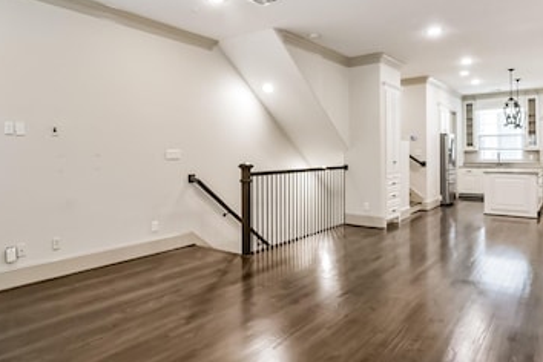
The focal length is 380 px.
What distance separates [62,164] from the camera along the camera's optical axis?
3971 millimetres

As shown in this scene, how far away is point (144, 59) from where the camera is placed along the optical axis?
4.64 metres

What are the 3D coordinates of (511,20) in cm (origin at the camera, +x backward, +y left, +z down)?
(-459, -305, -205)

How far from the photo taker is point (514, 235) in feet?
19.5

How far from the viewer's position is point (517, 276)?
4.04 m

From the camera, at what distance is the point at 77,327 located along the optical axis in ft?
9.69

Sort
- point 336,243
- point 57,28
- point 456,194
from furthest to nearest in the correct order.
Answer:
1. point 456,194
2. point 336,243
3. point 57,28

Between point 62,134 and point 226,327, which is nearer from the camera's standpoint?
point 226,327

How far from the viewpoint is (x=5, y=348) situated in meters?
2.65

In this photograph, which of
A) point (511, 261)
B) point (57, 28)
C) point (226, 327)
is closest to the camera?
point (226, 327)

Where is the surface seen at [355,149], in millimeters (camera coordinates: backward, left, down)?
(-6768, -1519, -599)

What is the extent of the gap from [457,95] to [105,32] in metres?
9.87

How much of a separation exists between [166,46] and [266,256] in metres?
3.04

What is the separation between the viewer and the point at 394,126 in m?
6.91

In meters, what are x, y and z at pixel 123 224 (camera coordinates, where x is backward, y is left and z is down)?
(-4.55, 1.75, 0.49)

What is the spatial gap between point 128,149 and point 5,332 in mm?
2228

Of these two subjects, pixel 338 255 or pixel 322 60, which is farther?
pixel 322 60

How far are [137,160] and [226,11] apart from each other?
6.86 ft

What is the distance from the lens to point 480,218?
24.4 ft

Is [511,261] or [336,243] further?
[336,243]

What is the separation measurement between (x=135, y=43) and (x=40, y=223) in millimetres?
2308

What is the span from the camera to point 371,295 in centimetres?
355

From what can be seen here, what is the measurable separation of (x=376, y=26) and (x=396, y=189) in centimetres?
316
